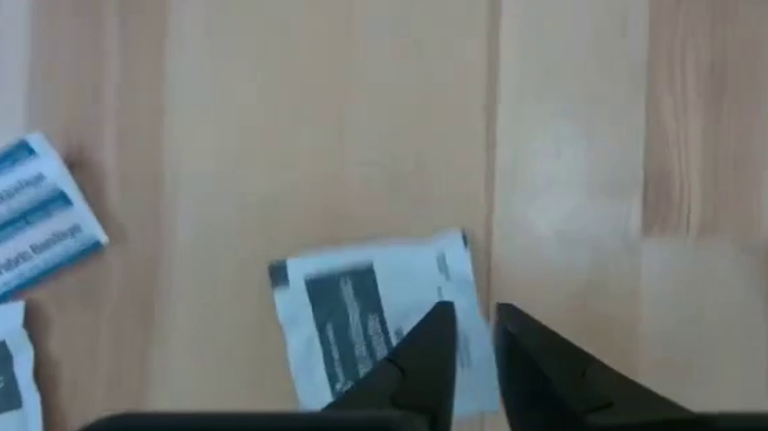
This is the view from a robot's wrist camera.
* **fingertips → the blue-and-white strip packet at (50, 234):** 12 centimetres
* **the square white packet at (357, 291) in-plane fingertip correction:** 3 centimetres left, 0 centimetres up
* **the square white packet at (357, 291) observed depth:** 12 centimetres
